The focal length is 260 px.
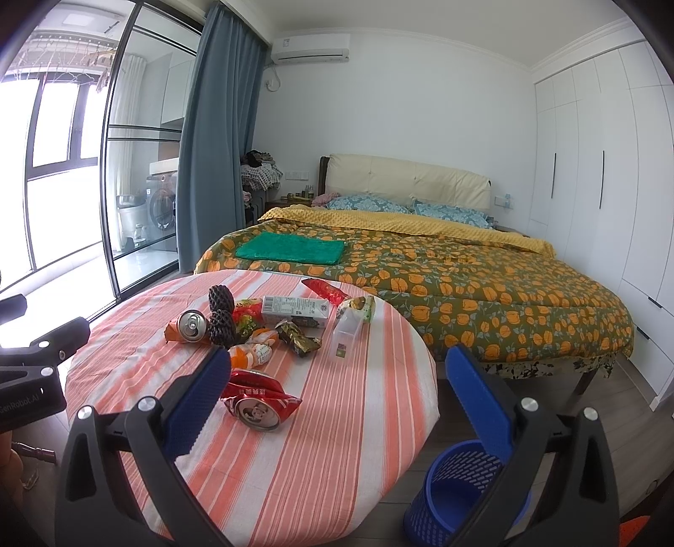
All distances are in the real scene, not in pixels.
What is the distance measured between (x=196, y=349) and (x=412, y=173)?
93.95 inches

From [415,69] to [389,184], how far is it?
4.584ft

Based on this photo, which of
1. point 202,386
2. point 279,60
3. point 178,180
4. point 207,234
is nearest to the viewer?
point 202,386

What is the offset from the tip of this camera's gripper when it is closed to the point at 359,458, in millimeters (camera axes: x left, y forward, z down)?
(-24, 106, 162)

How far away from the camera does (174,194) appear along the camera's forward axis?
2.077m

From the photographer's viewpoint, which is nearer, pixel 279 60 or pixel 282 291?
pixel 282 291

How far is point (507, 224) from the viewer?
2.363m

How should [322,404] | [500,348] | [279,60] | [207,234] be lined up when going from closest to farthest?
[322,404] → [500,348] → [207,234] → [279,60]

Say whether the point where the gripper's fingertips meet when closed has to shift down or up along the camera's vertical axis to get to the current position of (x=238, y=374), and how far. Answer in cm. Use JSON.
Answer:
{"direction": "down", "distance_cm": 7.5}

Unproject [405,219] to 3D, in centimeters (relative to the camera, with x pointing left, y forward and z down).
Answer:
(-40.3, 145.2, -34.3)

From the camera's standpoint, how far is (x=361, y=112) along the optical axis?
2.260 m

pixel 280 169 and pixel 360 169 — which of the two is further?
pixel 280 169

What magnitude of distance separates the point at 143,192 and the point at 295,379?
2.946 metres

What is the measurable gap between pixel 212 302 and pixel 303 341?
17.0 centimetres

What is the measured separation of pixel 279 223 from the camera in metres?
1.287

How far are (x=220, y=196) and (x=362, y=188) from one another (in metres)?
1.289

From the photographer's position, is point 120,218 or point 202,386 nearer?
point 202,386

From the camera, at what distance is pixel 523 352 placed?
22.89 inches

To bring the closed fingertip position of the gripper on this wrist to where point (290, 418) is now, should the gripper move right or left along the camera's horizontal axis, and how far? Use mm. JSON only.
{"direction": "left", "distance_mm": 58}

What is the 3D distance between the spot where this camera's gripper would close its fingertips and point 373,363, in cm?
29.1

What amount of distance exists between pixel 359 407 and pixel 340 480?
0.366ft

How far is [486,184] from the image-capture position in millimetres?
2166

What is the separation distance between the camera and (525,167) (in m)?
2.093

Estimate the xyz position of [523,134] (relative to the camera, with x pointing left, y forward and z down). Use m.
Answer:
(-2.049, 1.962, -1.575)

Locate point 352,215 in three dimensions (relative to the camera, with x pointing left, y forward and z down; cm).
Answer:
(-9.1, 144.5, -35.8)

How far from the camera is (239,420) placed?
0.870 feet

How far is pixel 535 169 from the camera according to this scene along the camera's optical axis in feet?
6.771
